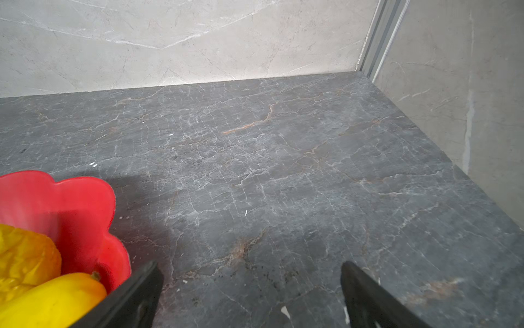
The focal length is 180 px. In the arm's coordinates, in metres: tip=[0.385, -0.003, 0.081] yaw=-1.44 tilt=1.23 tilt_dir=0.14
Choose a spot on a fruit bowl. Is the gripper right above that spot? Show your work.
Fruit bowl: at (66, 210)
Spot straight below the gripper: (256, 297)
Offset right in the image ≈ -0.175 m
Offset up in the image ≈ 0.061 m
Image right, in the arm's axes = (cos(yaw), sin(yaw)) = (cos(-1.44), sin(-1.44)) = (0.130, -0.991)
Image up, in the arm's axes = (-sin(yaw), cos(yaw)) = (0.991, 0.130)
Move = offset right × image right + offset up × image up = -0.175 × (0.130, -0.991) + 0.061 × (0.991, 0.130) = (0.038, 0.181) m
Goal = tip + move = (0.385, -0.003) + (0.038, 0.181) = (0.423, 0.178) m
Distance to move = √(0.038² + 0.181²) = 0.185 m
Lined up (within 0.02 m)? 0.185 ≥ 0.02, so no
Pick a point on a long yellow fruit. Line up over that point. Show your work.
Long yellow fruit: at (55, 303)
Spot straight below the gripper: (256, 297)
Offset right in the image ≈ -0.120 m
Offset up in the image ≈ -0.008 m
Image right, in the arm's axes = (cos(yaw), sin(yaw)) = (cos(-1.44), sin(-1.44)) = (0.130, -0.991)
Image up, in the arm's axes = (-sin(yaw), cos(yaw)) = (0.991, 0.130)
Move = offset right × image right + offset up × image up = -0.120 × (0.130, -0.991) + (-0.008) × (0.991, 0.130) = (-0.024, 0.118) m
Goal = tip + move = (0.385, -0.003) + (-0.024, 0.118) = (0.361, 0.115) m
Distance to move = √((-0.024)² + 0.118²) = 0.120 m
Lined up before moving (within 0.02 m)? 0.120 ≥ 0.02, so no
